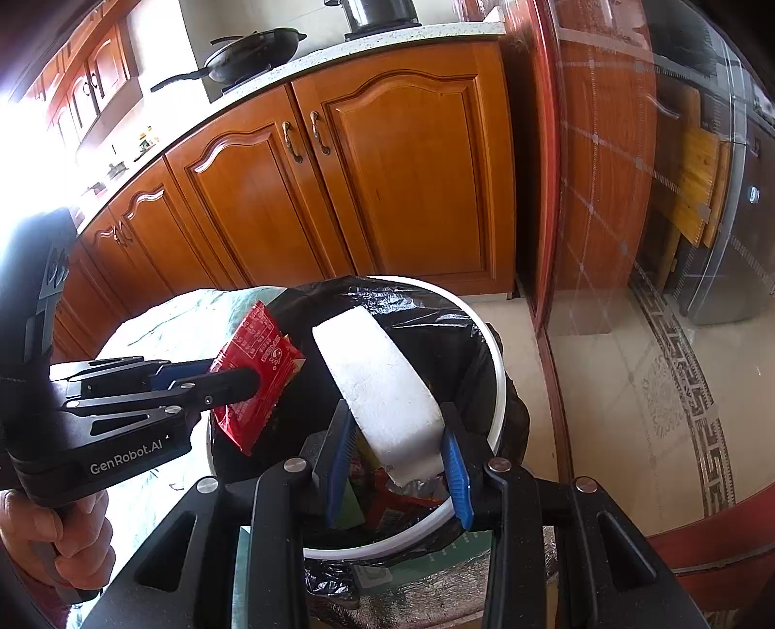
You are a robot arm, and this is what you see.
To slide the wrapper horizontally in the image until it touches the white foam block located at (x=382, y=381), which way does the wrapper move, right or left?
Right
Switching this landscape shot to portrait by rotating it 90 degrees to the left, is the white foam block located at (x=382, y=381) below or above the wrapper?
Above
